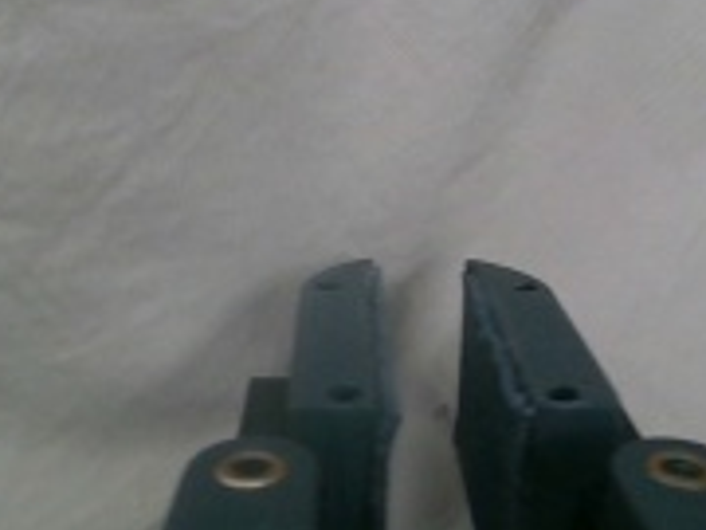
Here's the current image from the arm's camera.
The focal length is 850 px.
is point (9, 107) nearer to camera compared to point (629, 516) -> Nope.
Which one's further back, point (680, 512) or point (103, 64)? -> point (103, 64)
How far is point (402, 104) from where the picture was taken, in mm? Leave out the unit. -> 135
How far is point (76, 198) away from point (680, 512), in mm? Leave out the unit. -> 86
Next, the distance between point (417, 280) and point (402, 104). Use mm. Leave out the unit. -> 31
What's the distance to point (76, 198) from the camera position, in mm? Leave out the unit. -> 117
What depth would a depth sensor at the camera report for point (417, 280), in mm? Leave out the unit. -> 121
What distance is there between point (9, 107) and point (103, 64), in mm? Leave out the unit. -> 20
